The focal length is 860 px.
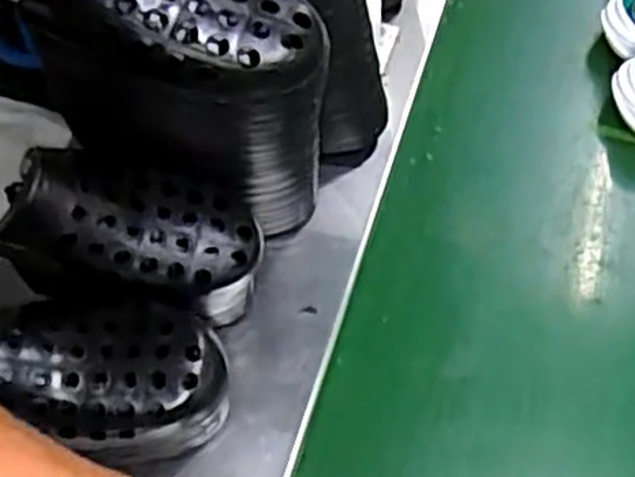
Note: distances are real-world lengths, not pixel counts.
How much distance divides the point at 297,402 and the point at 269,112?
0.650 feet

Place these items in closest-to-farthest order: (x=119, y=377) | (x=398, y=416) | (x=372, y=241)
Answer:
(x=119, y=377) → (x=398, y=416) → (x=372, y=241)

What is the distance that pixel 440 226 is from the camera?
64.5 cm

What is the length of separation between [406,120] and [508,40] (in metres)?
0.14

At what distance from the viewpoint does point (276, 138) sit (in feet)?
1.57

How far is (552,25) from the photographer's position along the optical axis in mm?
733

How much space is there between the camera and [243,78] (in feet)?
1.35

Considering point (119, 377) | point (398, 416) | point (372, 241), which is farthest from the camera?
point (372, 241)

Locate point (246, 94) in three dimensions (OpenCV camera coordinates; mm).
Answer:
(-34, -70, 418)

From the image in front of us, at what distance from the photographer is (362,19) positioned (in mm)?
538

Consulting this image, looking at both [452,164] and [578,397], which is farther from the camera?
[452,164]

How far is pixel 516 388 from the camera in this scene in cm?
57.8

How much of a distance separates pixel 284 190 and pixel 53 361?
183mm

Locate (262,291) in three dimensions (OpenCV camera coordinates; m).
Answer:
(-0.036, 0.035, 0.602)

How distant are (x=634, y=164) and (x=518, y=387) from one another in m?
0.21

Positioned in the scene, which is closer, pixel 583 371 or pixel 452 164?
pixel 583 371

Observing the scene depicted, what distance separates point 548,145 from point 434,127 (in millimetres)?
93

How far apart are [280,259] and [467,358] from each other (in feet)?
0.48

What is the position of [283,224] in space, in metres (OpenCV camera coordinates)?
(-0.023, -0.010, 0.605)

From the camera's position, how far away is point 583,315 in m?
0.60

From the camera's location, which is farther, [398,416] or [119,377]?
[398,416]

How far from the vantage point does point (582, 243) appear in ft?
2.06

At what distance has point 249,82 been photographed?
0.41 metres
